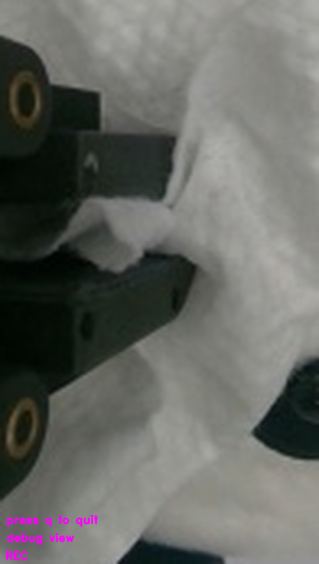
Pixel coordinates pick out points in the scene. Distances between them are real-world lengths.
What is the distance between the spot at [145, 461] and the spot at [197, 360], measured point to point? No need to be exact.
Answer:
14 mm
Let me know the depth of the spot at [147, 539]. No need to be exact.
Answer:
131 mm
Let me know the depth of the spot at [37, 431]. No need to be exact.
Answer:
73 mm
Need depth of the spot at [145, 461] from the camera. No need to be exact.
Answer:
92 mm
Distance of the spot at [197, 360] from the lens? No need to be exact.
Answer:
94 mm
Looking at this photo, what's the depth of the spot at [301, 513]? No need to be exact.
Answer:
124 mm
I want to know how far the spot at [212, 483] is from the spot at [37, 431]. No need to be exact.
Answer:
47 mm
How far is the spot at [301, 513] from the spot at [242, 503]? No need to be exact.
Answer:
12 mm
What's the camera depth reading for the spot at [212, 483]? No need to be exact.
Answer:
112 mm
